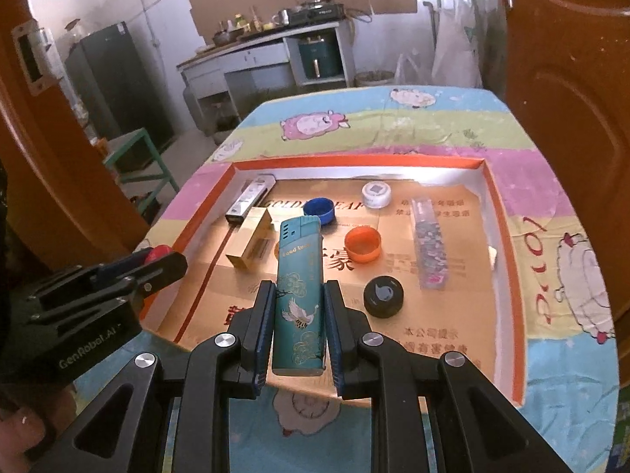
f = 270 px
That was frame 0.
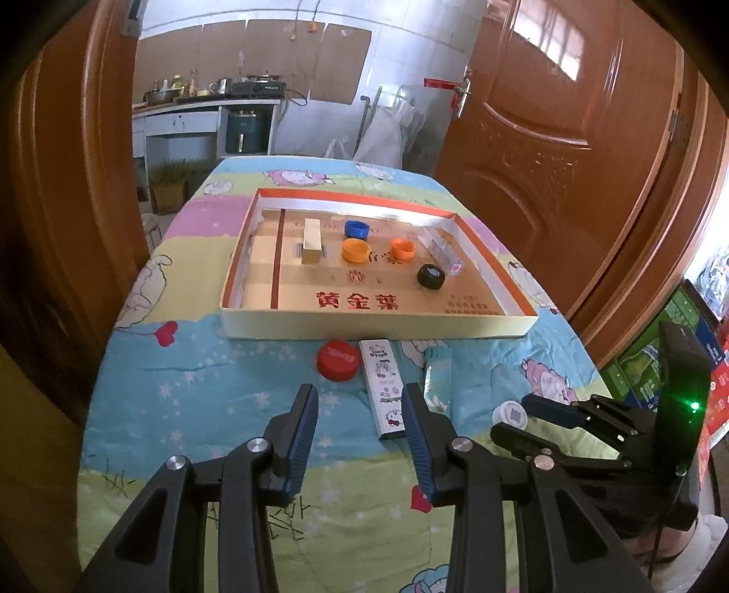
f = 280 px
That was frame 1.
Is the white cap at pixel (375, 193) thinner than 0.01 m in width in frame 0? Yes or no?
no

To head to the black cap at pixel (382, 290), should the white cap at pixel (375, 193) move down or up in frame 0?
down

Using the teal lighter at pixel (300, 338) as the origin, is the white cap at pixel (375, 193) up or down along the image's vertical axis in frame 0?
up

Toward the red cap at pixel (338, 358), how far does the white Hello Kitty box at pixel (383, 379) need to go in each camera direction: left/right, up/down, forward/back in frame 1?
left 0.032 m, then up 0.014 m, then forward 0.002 m

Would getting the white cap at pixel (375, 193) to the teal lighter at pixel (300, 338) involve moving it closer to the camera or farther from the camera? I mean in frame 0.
closer

